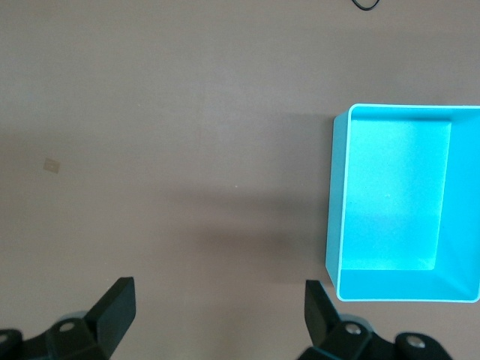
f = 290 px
You're trying to reach the empty bin at pixel (334, 203). Move left or right? Reply in plain English.
Answer:
It's right for the empty bin at pixel (334, 203).
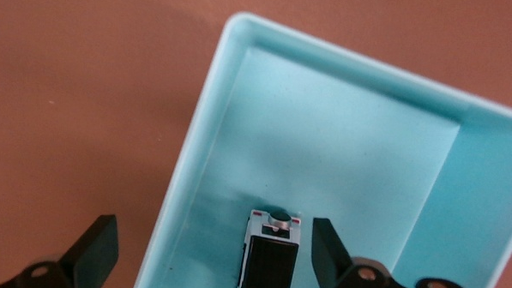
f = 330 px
You're trying to reach the jeep at pixel (270, 262). Move left or right? Reply in plain English.
Answer:
It's right for the jeep at pixel (270, 262).
